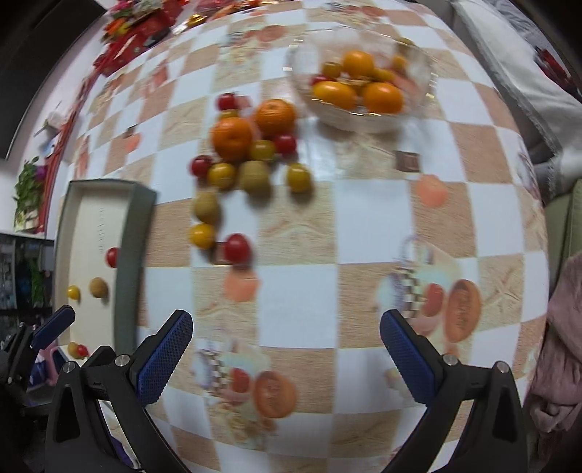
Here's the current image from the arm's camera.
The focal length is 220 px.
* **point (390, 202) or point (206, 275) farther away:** Point (206, 275)
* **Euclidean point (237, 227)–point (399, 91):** 181 mm
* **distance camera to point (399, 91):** 132 mm
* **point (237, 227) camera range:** 184 mm
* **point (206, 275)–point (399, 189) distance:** 178 mm
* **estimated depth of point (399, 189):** 160 mm
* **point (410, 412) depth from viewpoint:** 138 mm
